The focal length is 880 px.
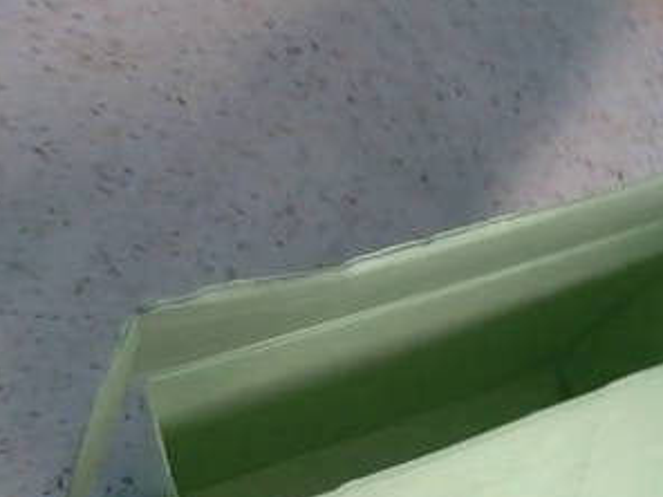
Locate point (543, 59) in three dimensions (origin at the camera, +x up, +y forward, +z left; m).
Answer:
(0.068, 0.329, -0.075)

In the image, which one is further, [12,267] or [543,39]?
[543,39]

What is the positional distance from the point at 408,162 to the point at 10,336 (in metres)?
0.142

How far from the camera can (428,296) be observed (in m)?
0.170

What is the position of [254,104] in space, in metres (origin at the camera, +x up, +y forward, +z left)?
(0.048, 0.289, 0.026)

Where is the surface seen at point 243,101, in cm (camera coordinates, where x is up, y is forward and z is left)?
(4.9, 28.8, 3.0)

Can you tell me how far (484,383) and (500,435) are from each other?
0.353ft

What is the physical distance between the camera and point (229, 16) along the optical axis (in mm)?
297

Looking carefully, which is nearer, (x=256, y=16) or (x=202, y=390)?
(x=202, y=390)

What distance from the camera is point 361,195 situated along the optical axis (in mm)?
290

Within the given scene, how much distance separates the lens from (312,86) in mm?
298

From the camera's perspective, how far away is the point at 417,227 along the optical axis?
0.958 feet

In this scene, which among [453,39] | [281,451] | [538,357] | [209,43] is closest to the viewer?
[281,451]

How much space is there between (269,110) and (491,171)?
7.8 centimetres

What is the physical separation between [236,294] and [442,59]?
0.701 feet

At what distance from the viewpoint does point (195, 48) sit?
0.951 ft

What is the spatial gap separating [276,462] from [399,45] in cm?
15.3

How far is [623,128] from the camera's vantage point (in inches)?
12.94

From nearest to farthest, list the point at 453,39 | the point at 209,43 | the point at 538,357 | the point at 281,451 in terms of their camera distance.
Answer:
the point at 281,451 → the point at 538,357 → the point at 209,43 → the point at 453,39

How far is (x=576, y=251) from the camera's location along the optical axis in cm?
18.5

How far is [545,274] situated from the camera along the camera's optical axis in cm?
19.1

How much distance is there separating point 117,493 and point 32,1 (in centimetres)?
16.1

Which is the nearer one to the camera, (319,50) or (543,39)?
(319,50)
